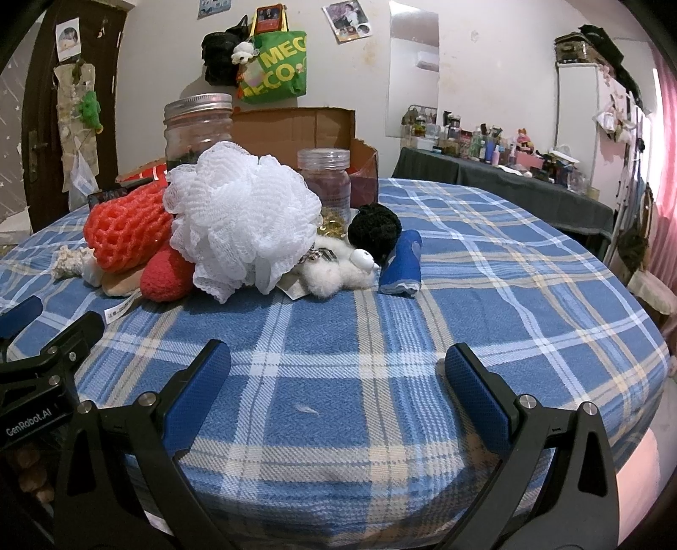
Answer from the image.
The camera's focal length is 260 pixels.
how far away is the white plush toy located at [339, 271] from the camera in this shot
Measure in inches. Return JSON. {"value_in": 6.0}
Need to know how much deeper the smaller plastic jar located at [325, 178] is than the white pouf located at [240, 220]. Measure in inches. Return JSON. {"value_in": 2.6}
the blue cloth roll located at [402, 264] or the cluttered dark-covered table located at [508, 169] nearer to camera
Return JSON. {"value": "blue cloth roll"}
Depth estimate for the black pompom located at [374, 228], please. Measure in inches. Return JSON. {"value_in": 6.7}
